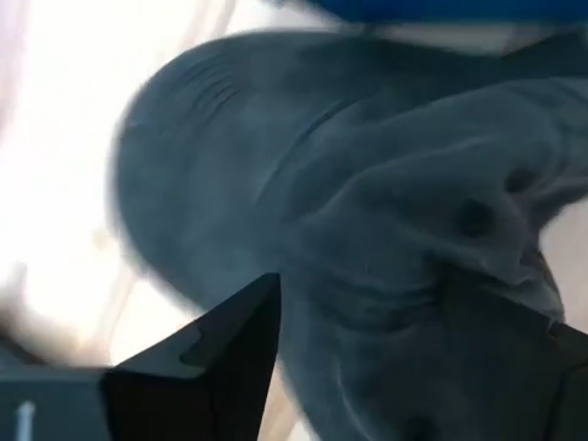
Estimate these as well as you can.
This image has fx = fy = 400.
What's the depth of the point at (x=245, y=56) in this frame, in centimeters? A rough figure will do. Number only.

16

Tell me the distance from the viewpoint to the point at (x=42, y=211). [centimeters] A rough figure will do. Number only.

24

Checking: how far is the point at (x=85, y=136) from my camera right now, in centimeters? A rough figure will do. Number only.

22

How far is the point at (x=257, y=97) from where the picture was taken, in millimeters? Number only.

154

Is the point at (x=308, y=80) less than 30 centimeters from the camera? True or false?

True.

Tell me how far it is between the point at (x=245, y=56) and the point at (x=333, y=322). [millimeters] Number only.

106

